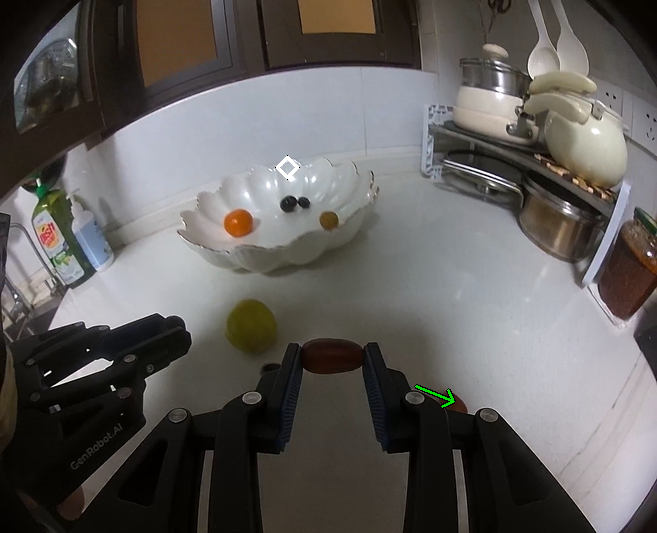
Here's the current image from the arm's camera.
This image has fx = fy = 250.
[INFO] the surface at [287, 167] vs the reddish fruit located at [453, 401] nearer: reddish fruit located at [453, 401]
